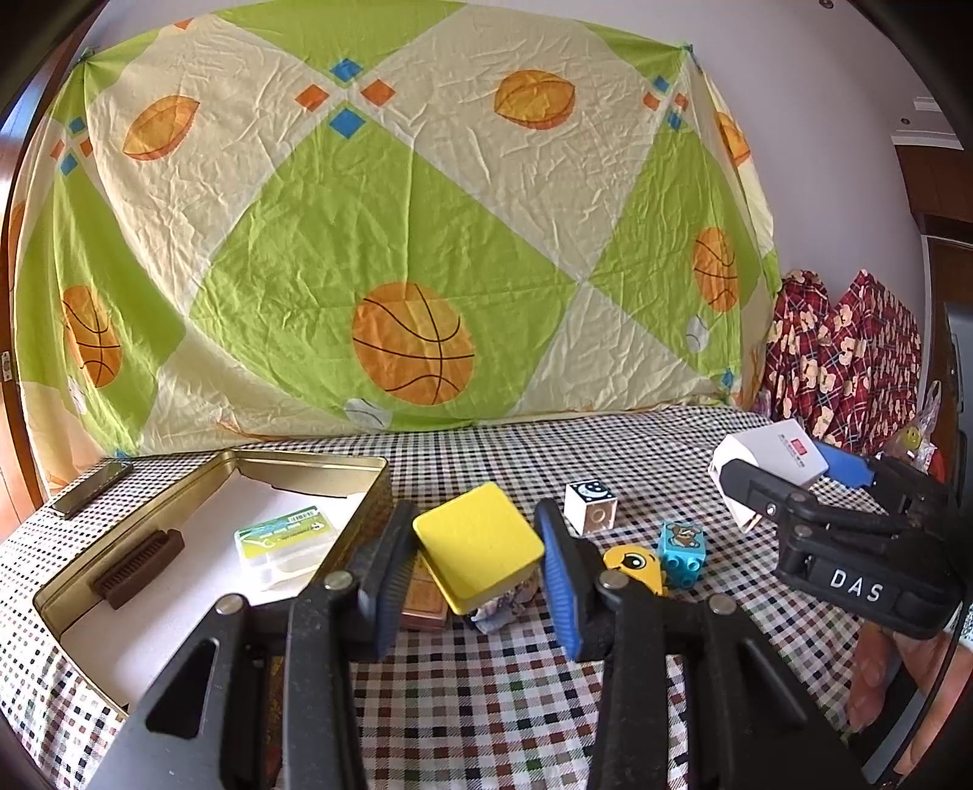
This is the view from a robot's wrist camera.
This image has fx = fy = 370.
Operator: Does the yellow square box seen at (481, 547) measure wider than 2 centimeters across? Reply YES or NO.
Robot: YES
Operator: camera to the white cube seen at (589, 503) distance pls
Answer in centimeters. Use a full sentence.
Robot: The white cube seen at (589, 503) lies at roughly 28.1 centimeters from the camera.
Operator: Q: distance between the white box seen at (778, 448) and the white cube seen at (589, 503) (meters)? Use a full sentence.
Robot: The real-world distance between the white box seen at (778, 448) and the white cube seen at (589, 503) is approximately 0.161 meters.
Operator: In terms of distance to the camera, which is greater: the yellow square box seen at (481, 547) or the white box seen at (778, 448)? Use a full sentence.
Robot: For the yellow square box seen at (481, 547) versus the white box seen at (778, 448), the deeper object is the white box.
